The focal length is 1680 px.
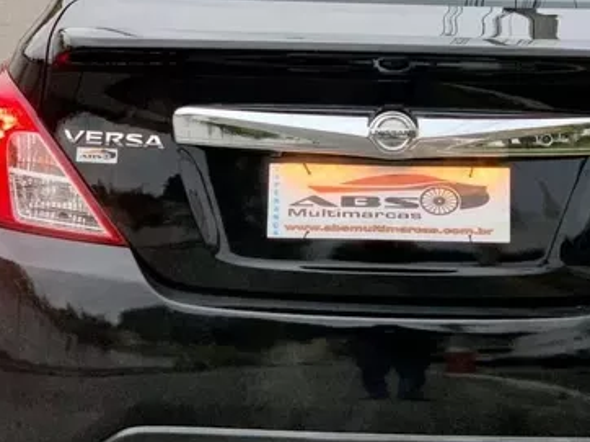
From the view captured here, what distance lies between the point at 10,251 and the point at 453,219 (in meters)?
0.87

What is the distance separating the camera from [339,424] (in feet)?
10.5

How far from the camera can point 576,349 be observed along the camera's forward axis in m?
3.15

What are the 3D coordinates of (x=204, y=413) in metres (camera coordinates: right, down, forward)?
(-0.17, 0.36, 3.21)

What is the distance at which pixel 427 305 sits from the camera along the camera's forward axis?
10.5 ft

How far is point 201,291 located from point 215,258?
2.8 inches

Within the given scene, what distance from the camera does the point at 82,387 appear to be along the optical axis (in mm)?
3260

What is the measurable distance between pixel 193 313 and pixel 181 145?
0.32 metres

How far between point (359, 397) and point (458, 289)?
0.28 meters

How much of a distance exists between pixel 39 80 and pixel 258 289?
0.59 meters

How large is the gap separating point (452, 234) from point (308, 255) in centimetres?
28

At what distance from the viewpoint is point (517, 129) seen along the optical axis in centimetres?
311

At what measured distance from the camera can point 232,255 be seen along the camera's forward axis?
3208 mm

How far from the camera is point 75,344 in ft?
10.6

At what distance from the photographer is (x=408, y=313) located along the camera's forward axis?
10.4 ft

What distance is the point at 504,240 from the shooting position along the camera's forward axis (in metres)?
3.16

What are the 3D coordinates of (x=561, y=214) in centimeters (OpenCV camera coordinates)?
(51, -1, 317)

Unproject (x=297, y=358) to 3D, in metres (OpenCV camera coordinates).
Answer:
(0.00, 0.26, 3.16)
